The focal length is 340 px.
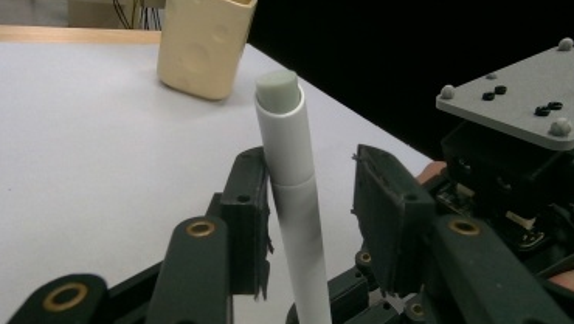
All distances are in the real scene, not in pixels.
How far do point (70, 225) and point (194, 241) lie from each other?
171 mm

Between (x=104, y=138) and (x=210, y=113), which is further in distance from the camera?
(x=210, y=113)

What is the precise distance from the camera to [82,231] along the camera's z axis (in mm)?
195

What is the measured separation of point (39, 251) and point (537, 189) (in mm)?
239

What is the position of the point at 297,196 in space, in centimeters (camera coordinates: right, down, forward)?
(0.2, 0.9, 8.5)

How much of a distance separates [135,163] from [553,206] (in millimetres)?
257

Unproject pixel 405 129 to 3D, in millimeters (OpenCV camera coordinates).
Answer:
(386, -107, 1106)

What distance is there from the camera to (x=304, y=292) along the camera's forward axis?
120 mm

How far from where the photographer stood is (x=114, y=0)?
1.338m

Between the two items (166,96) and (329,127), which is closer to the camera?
(166,96)

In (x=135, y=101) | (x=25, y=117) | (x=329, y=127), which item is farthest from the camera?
(x=329, y=127)

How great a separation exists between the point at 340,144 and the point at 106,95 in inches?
9.94

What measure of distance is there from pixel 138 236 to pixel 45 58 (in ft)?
0.806

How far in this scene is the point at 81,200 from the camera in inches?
8.36

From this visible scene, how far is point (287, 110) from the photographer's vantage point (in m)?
0.085

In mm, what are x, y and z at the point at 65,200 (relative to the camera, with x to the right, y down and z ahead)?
(-140, 25, 208)

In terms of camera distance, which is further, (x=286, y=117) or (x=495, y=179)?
(x=495, y=179)

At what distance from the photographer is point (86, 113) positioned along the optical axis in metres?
0.282

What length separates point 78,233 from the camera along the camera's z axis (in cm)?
19.4

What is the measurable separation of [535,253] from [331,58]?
1.152m

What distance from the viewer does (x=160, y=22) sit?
1.608 m

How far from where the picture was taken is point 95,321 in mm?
54

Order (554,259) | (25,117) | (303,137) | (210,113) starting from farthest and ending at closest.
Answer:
(210,113), (25,117), (554,259), (303,137)
